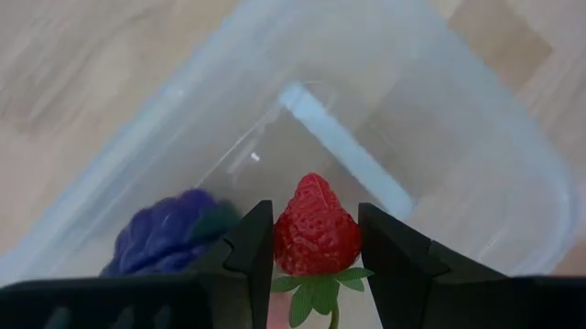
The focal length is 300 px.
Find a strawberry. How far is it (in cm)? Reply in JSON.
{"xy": [316, 246], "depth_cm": 9.2}
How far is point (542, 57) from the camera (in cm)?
14.0
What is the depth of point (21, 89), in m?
0.129
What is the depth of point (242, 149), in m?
0.136
